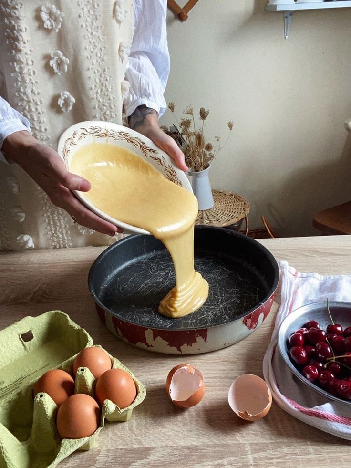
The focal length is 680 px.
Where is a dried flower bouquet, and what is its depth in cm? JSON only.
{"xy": [196, 140], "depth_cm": 159.4}
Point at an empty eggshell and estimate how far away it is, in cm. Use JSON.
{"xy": [250, 397], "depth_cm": 77.1}
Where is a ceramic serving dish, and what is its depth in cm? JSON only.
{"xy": [123, 141], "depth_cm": 96.2}
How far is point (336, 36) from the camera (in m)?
1.60
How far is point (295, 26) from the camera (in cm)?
159.3
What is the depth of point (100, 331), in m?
0.88
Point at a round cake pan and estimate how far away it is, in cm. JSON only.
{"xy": [153, 277], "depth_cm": 99.5}
